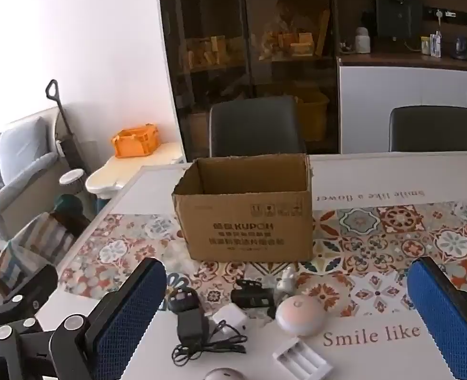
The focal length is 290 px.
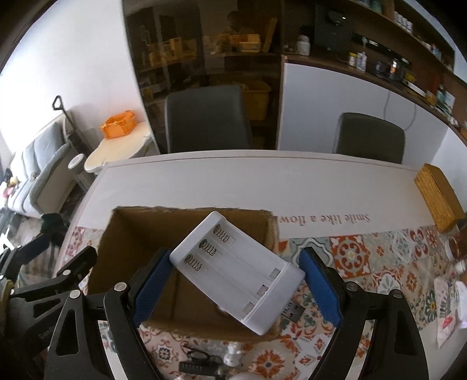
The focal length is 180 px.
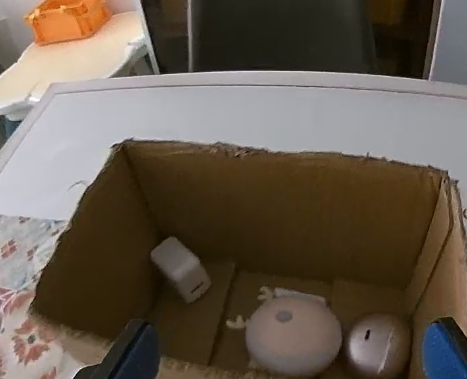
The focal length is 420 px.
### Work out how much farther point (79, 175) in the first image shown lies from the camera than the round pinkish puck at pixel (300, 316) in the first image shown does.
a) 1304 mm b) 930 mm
a

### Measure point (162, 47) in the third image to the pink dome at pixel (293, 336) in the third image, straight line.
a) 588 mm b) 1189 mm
b

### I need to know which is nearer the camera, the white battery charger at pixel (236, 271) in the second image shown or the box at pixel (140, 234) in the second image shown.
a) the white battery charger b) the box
a

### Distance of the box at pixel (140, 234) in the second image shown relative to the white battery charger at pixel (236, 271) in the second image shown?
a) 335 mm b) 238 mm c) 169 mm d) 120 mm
b

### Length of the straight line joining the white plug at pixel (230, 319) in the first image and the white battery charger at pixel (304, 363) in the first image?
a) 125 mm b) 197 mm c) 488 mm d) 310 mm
a

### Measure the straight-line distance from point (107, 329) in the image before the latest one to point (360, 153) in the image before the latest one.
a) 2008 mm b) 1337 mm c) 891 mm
c

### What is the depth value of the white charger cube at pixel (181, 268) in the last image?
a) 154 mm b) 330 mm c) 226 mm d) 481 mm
b

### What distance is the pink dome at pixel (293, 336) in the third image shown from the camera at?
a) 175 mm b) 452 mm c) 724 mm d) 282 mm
d

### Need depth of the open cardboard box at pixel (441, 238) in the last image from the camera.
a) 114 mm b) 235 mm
b

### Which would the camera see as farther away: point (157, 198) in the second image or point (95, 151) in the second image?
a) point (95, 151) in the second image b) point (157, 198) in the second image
a

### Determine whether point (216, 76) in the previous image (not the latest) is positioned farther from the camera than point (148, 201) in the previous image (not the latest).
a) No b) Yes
b

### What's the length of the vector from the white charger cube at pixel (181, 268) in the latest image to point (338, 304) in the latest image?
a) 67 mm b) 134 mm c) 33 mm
b

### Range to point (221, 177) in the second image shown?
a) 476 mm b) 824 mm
a

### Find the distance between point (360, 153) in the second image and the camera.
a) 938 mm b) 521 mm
b

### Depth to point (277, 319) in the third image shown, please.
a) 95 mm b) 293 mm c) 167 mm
b

